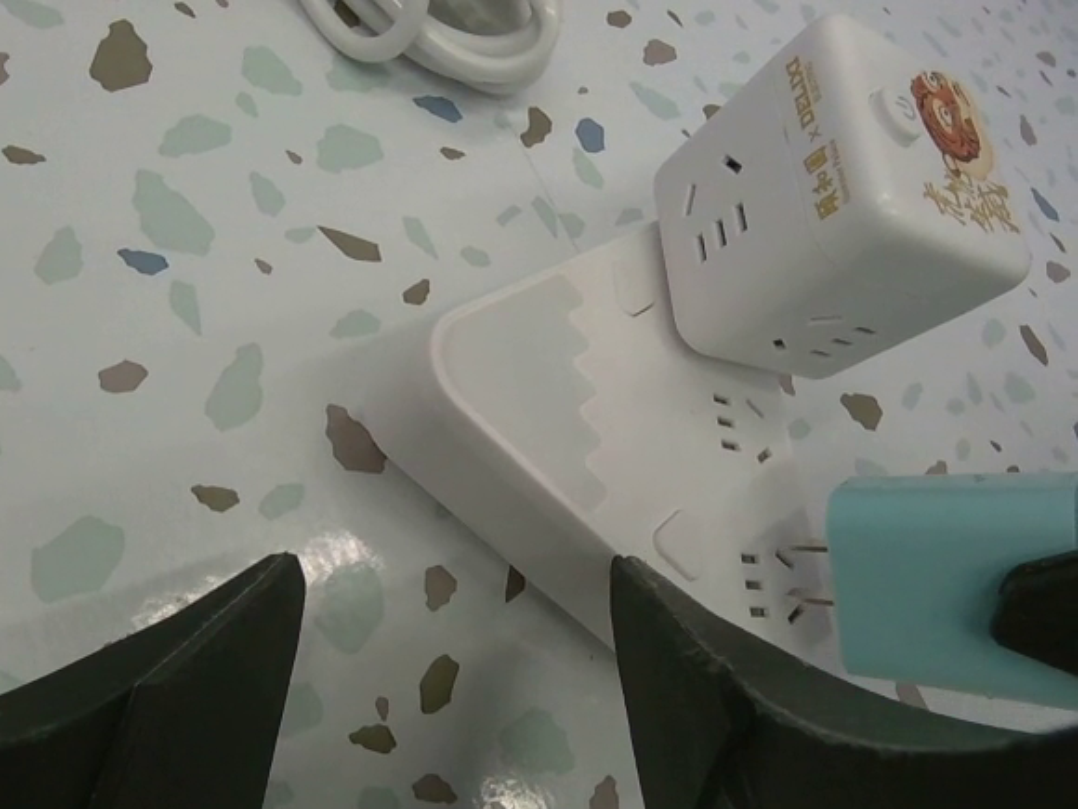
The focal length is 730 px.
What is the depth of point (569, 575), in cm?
16.2
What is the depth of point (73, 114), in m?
0.184
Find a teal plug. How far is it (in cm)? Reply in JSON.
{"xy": [948, 586], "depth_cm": 13.6}
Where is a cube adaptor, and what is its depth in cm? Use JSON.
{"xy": [837, 196], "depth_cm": 13.8}
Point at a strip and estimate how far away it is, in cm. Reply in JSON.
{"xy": [521, 410], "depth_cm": 14.9}
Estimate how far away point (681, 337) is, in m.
0.186
